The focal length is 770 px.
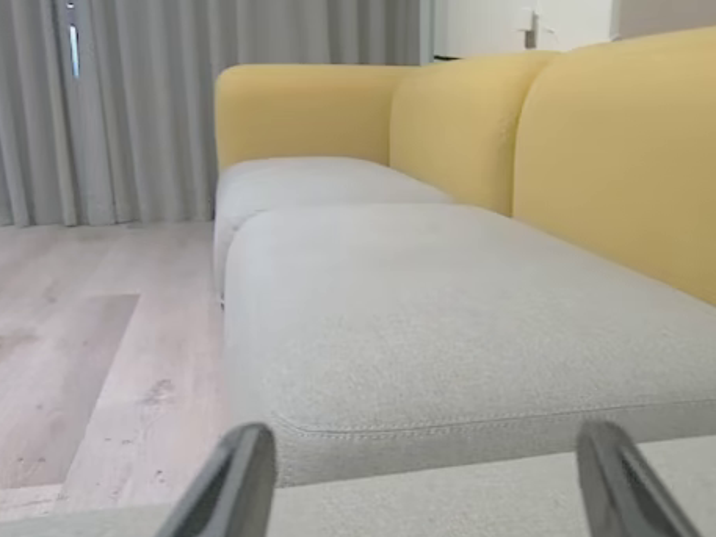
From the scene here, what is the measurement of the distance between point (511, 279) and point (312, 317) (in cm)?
25.6

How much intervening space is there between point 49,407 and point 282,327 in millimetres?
910

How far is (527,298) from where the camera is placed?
819mm

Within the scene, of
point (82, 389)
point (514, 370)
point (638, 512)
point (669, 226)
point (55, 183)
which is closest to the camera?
point (638, 512)

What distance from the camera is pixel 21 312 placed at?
2171 millimetres

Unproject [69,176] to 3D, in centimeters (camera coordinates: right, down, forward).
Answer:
(-125.8, -39.3, 356.4)

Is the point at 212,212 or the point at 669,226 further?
the point at 212,212

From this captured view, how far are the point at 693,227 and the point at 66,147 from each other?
3.088 metres

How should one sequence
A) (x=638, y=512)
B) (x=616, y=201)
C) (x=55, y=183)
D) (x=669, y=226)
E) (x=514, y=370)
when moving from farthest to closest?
1. (x=55, y=183)
2. (x=616, y=201)
3. (x=669, y=226)
4. (x=514, y=370)
5. (x=638, y=512)

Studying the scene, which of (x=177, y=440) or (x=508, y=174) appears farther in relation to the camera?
(x=508, y=174)

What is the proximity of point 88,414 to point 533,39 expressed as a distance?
165.8 cm

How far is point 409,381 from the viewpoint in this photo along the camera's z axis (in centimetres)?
62.9

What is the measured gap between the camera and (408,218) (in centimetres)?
134.7

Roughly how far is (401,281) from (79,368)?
1.083 meters

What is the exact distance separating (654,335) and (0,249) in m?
2.806

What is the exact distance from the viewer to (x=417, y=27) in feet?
12.191

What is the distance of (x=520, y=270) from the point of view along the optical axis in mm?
970

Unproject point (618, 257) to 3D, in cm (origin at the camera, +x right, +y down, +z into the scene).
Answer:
(41.2, -1.8, 120.1)

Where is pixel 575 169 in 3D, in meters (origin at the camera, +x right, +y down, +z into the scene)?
(0.389, -0.175, 1.378)

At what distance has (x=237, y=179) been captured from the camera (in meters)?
2.343

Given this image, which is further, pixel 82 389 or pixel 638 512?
pixel 82 389

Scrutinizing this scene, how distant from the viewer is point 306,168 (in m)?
2.356

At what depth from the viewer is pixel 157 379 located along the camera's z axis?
1.665 metres
